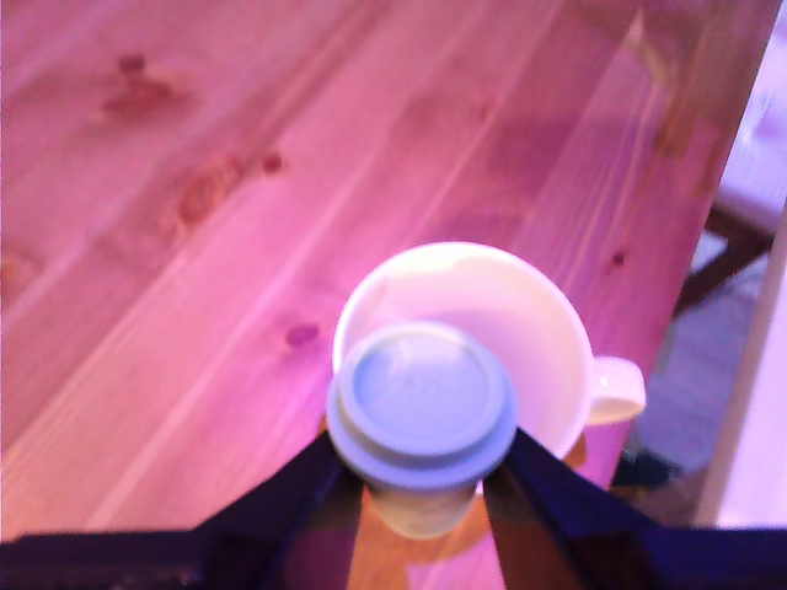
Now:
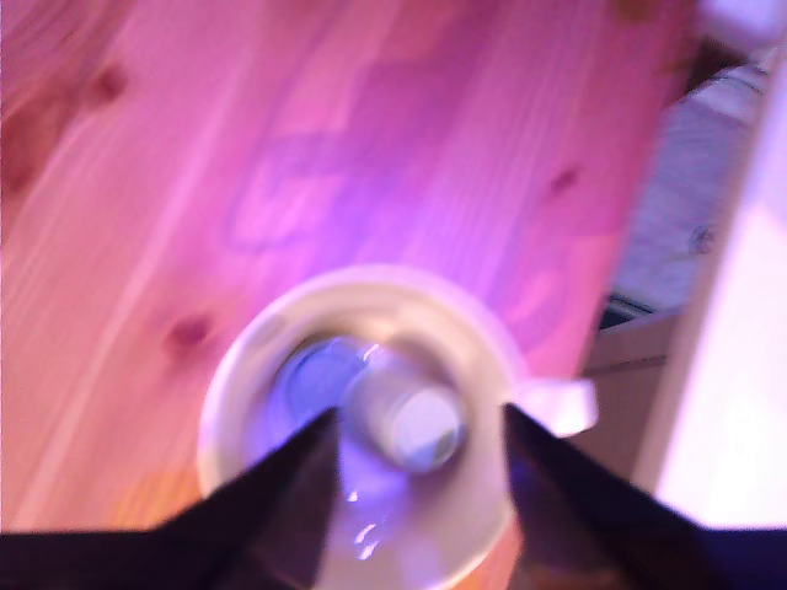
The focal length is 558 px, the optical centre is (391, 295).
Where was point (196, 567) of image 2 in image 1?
on the gripper
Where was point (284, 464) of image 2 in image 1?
on the gripper
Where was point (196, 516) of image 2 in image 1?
on the gripper
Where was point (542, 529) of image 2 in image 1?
on the gripper
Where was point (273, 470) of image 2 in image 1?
on the gripper
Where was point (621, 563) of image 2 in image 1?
on the gripper
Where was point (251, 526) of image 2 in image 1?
on the gripper
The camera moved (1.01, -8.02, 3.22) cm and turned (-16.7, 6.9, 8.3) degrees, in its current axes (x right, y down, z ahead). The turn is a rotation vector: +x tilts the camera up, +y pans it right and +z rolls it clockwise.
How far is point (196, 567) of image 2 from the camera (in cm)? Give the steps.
Match in image 1: it moves with the camera, so can't triangulate
Depth by eye ≈ 6.7 cm
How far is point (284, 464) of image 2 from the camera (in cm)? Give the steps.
Match in image 1: it moves with the camera, so can't triangulate
Depth by eye ≈ 10.2 cm
